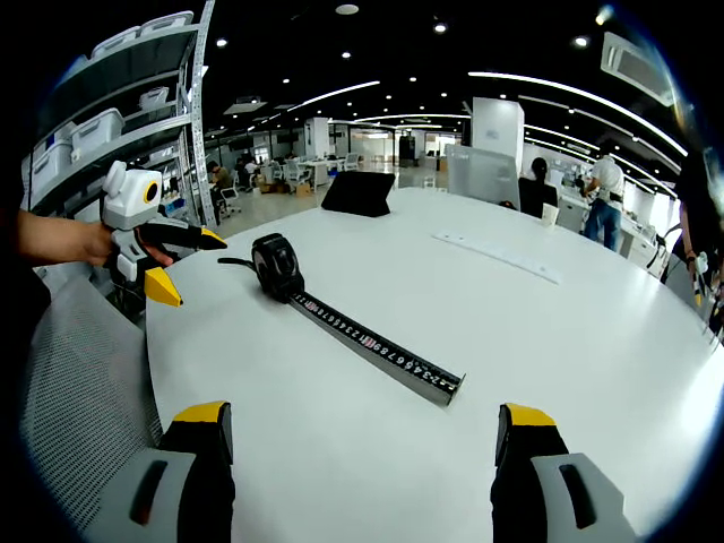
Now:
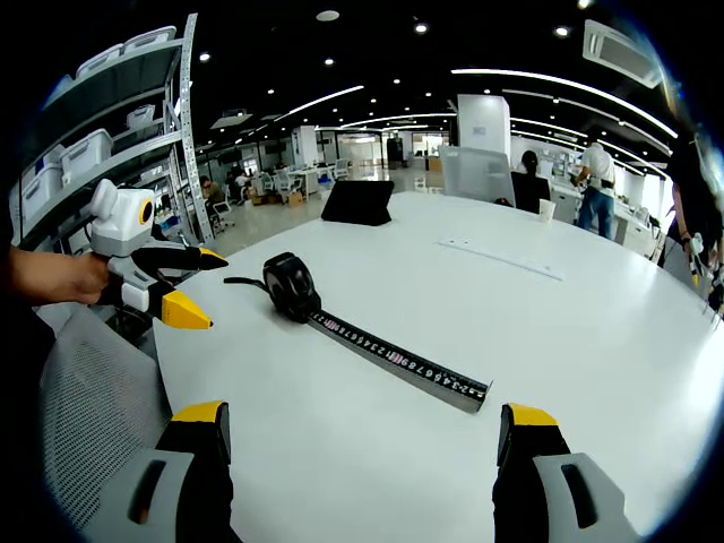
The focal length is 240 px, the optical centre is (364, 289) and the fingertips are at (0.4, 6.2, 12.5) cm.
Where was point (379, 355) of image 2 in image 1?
[353, 338]
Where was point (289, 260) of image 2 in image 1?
[275, 240]
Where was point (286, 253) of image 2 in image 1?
[275, 234]
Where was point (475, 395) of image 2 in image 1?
[446, 387]
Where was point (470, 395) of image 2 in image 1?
[440, 386]
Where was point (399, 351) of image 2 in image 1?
[373, 335]
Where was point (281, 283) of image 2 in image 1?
[266, 262]
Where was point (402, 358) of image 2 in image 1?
[374, 342]
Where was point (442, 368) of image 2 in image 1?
[415, 356]
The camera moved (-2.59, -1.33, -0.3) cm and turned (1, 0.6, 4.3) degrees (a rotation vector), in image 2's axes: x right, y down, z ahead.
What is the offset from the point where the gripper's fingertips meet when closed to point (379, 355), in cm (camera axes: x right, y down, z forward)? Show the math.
Match in image 1: (353, 338)
Lens distortion: small
Corrected for the turn = (353, 338) rotated by (-1, -0.6, -4.3) degrees = (354, 343)
Shift in x = 354 - 379 = -25 px
Pixels from centre = 354 - 364 = -10 px
Depth = (focal length * move right - pixels from centre * move ahead) / shift = (240 * (-2.59) - (-10) * (-0.3)) / (-25) = (-621.6 - 3) / (-25) = -624.6 / (-25) = 25.0 cm
Right of the camera ≈ 1.6 cm
Down from the camera ≈ 7.1 cm
From the fingertips = (right, down, depth) - fingertips = (1.6, 7.1, 25.0) - (0.4, 6.2, 12.5) = (1.2, 0.9, 12.5) cm
Between the fingers? no
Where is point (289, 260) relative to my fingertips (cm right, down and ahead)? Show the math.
Match in image 1: (275, 240)
Lens distortion: too large to triangulate
Estimated depth ≈ 31.2 cm
Right of the camera ≈ -10.2 cm
Down from the camera ≈ -3.9 cm
From the fingertips = (right, down, depth) - fingertips = (-10.2, -3.9, 31.2) - (0.4, 6.2, 12.5) = (-10.6, -10.1, 18.7) cm
Between the fingers? no
